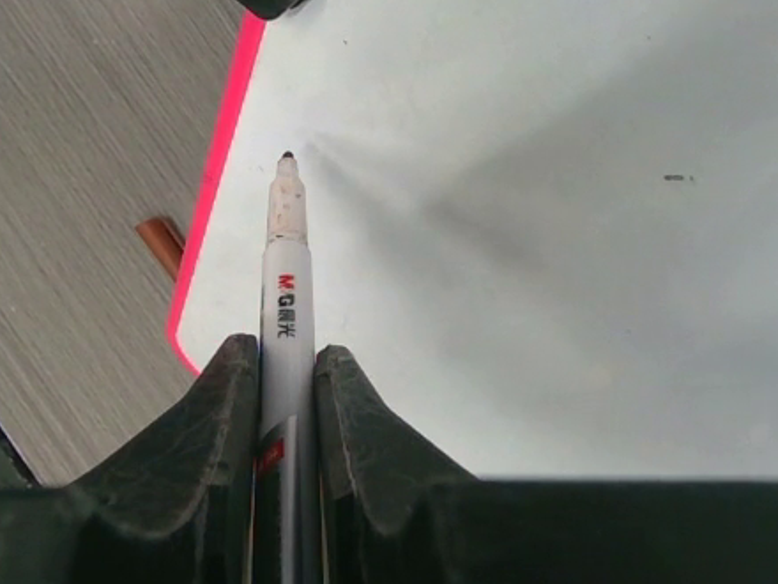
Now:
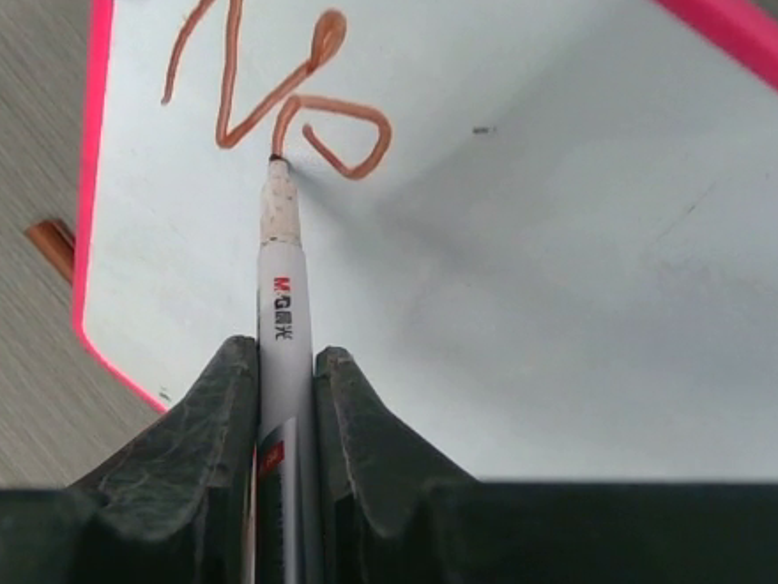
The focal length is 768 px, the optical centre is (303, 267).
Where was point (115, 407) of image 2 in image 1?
hidden
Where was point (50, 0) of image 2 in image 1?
[178, 3]
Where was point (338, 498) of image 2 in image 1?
on the gripper
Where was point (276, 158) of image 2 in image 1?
moved
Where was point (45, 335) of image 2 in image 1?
[145, 331]
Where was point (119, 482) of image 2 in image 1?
on the gripper
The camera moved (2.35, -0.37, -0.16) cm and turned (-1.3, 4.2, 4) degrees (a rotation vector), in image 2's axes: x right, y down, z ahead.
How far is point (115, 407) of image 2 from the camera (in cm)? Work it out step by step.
Same point in image 1: hidden, so can't triangulate
Depth by eye ≈ 38.2 cm
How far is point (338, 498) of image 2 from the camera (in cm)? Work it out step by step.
Same point in image 1: it moves with the camera, so can't triangulate
Depth by eye ≈ 7.7 cm
